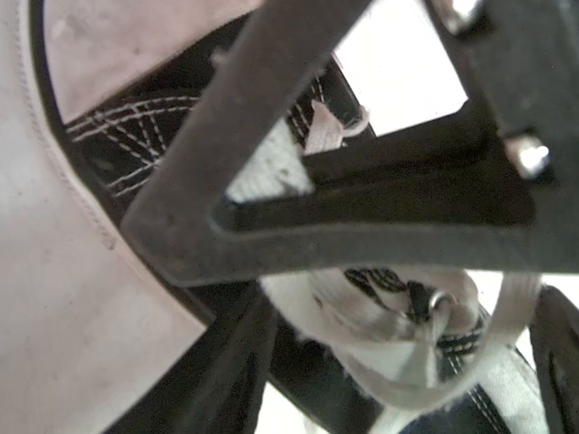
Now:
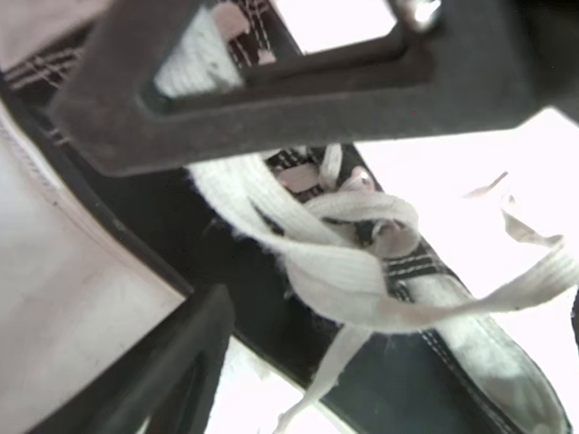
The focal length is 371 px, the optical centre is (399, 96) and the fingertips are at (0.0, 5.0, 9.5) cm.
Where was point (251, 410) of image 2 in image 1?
out of view
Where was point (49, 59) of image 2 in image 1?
[108, 114]
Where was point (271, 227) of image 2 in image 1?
[329, 318]
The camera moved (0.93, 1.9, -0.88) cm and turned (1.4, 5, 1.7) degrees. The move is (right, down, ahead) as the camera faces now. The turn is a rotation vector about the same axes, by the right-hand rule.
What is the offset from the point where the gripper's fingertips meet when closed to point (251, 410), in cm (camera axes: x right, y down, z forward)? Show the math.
In image 1: out of view, so can't triangulate
Depth by eye ≈ 13.4 cm
Right of the camera ≈ -5.4 cm
Down from the camera ≈ 10.7 cm
From the fingertips = (right, down, depth) − fingertips = (-5.4, 10.7, 13.4) − (0.0, 5.0, 9.5) = (-5.4, 5.7, 3.9) cm
Between the fingers? no
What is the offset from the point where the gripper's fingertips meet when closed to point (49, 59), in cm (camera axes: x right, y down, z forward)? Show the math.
In image 1: (108, 114)
Lens distortion: small
With the camera's turn undone = (108, 114) rotated by (-1.4, -5, -1.7) degrees = (52, 135)
Shift in y = 135 − 59 = 76 px
Pixels from centre = 135 − 96 = 39 px
Depth = (focal length × move down − pixels from centre × move ahead) / shift = (371 × 1.9 − 39 × (-0.88)) / 76 = (704.9 − (-34.32)) / 76 = 739.22 / 76 = 9.7 cm
Right of the camera = (x − centre x) × depth / focal length = (49 − 399) × 9.7 / 371 = -9.2 cm
Down from the camera = (y − centre y) × depth / focal length = (59 − 96) × 9.7 / 371 = -1.0 cm
From the fingertips = (right, down, depth) − fingertips = (-9.2, -1.0, 9.7) − (0.0, 5.0, 9.5) = (-9.2, -6.0, 0.2) cm
Between the fingers? no
